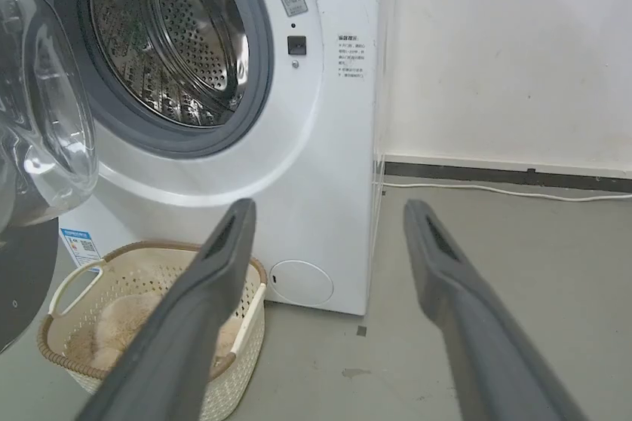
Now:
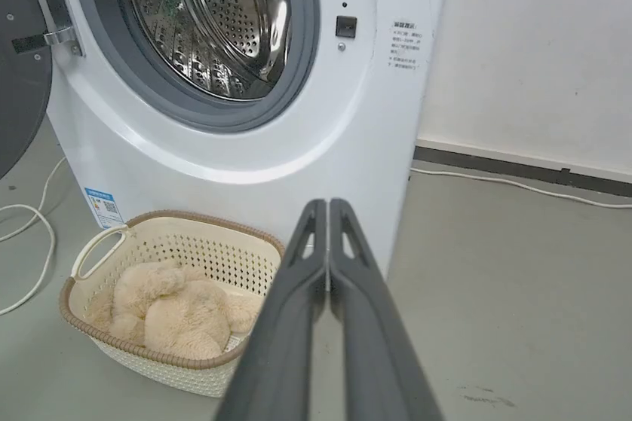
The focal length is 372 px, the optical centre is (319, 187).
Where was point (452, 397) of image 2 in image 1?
[443, 398]
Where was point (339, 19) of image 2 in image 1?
[290, 38]
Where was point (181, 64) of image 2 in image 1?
[152, 101]
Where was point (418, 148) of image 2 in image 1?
[388, 163]
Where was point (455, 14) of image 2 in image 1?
[407, 36]
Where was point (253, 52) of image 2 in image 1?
[222, 85]
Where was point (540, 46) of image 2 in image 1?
[489, 57]
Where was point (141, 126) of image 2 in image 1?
[113, 160]
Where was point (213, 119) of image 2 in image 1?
[182, 145]
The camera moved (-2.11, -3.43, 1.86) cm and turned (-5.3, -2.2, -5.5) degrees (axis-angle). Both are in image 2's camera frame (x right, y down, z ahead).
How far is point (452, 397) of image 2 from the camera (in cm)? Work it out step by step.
Same point in image 1: (443, 398)
Lens distortion: small
Without the rotation = (443, 398) rotated by (5.3, 2.2, 5.5) degrees = (434, 368)
Parallax in y = 368 − 397 = -29 px
Pixels from centre = 368 − 187 = 181 px
Depth = (focal length × move down − pixels from centre × move ahead) ÷ parallax = (372 × (-3.43) − 181 × 1.86) ÷ (-29) = (-1275.96 − 336.66) ÷ (-29) = -1612.62 ÷ (-29) = 55.6 cm
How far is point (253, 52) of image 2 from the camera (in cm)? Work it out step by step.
Same point in image 1: (222, 85)
Lens distortion: small
Without the rotation = (222, 85) rotated by (5.3, 2.2, 5.5) degrees = (246, 40)
Parallax in y = 40 − 52 = -12 px
Pixels from centre = 40 − 187 = -147 px
Depth = (focal length × move down − pixels from centre × move ahead) ÷ parallax = (372 × (-3.43) − (-147) × 1.86) ÷ (-12) = (-1275.96 − (-273.42)) ÷ (-12) = -1002.54 ÷ (-12) = 83.5 cm
